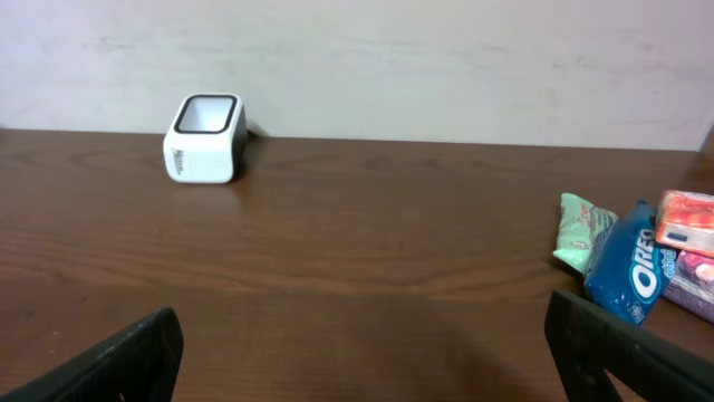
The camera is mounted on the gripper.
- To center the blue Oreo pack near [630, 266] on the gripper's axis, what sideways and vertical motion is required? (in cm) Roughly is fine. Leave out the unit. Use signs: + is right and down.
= [23, 10]
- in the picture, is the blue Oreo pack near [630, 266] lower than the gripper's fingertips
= no
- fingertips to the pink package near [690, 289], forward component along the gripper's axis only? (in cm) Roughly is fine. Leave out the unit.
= 17
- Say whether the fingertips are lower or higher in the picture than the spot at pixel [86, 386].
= higher
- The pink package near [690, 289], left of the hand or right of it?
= right
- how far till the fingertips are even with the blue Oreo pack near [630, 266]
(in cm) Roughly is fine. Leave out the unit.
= 18
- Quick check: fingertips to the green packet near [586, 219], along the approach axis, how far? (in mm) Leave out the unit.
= 259
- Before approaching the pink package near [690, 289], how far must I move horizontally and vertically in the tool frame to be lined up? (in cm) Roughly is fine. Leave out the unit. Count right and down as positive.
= [28, 12]
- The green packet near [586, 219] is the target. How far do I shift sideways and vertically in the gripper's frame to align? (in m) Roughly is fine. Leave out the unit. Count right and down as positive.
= [0.24, 0.10]
